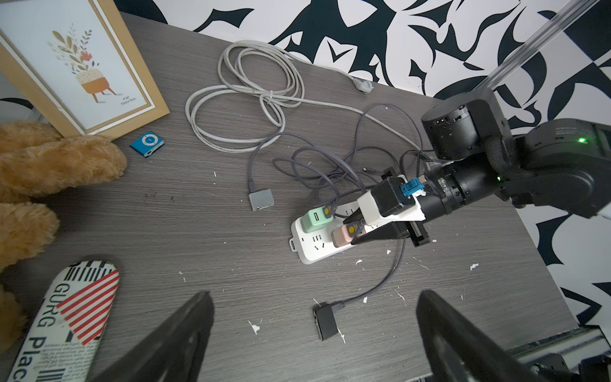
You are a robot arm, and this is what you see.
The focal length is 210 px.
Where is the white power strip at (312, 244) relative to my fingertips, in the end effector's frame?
0.003 m to the right, 0.155 m down and 0.211 m forward
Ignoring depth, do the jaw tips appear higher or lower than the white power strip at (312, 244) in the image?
lower
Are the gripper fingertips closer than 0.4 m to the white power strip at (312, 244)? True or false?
true
